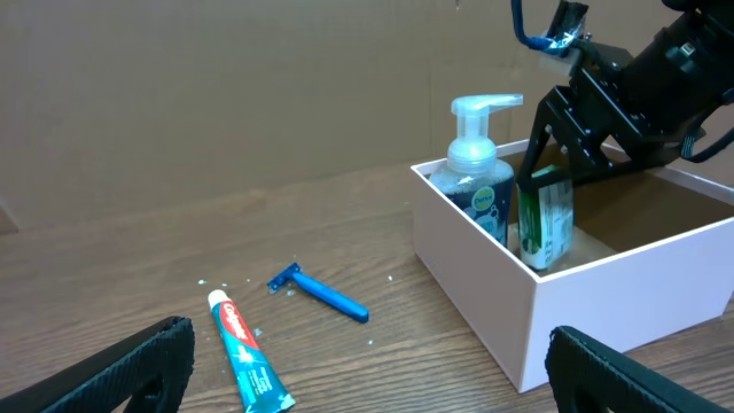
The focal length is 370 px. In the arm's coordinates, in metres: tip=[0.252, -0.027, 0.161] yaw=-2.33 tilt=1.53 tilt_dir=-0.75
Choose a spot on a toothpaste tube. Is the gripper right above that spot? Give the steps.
Toothpaste tube: at (248, 356)
Spot straight below the gripper: below the image
Error right in the image ≈ -0.109 m
Error up in the image ≈ 0.131 m
Image right, in the arm's axes = (cos(yaw), sin(yaw)) = (cos(-2.33), sin(-2.33)) = (-0.688, -0.725)
Image up, in the arm's axes = (-sin(yaw), cos(yaw)) = (0.725, -0.688)
Move = error right · image right + error up · image up = -0.109 · (-0.688, -0.725) + 0.131 · (0.725, -0.688) = (0.170, -0.011) m
New position = tip + move = (0.252, -0.027) + (0.170, -0.011) = (0.422, -0.038) m
Length of the move = √(0.170² + (-0.011)²) = 0.170 m
Lined up (within 0.02 m)? 0.170 ≥ 0.02, so no
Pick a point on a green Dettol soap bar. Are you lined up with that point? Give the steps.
Green Dettol soap bar: at (546, 218)
Spot straight below the gripper: below the image
Error right in the image ≈ 0.155 m
Error up in the image ≈ 0.231 m
Image right, in the arm's axes = (cos(yaw), sin(yaw)) = (cos(-2.33), sin(-2.33)) = (-0.688, -0.725)
Image up, in the arm's axes = (-sin(yaw), cos(yaw)) = (0.725, -0.688)
Move = error right · image right + error up · image up = 0.155 · (-0.688, -0.725) + 0.231 · (0.725, -0.688) = (0.061, -0.271) m
New position = tip + move = (0.252, -0.027) + (0.061, -0.271) = (0.313, -0.298) m
Length of the move = √(0.061² + (-0.271)²) = 0.278 m
Lined up (within 0.02 m)? 0.278 ≥ 0.02, so no
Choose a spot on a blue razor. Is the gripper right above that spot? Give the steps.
Blue razor: at (321, 295)
Spot straight below the gripper: below the image
Error right in the image ≈ -0.060 m
Error up in the image ≈ 0.201 m
Image right, in the arm's axes = (cos(yaw), sin(yaw)) = (cos(-2.33), sin(-2.33)) = (-0.688, -0.725)
Image up, in the arm's axes = (-sin(yaw), cos(yaw)) = (0.725, -0.688)
Move = error right · image right + error up · image up = -0.060 · (-0.688, -0.725) + 0.201 · (0.725, -0.688) = (0.187, -0.095) m
New position = tip + move = (0.252, -0.027) + (0.187, -0.095) = (0.439, -0.122) m
Length of the move = √(0.187² + (-0.095)²) = 0.210 m
Lined up (within 0.02 m)? 0.210 ≥ 0.02, so no
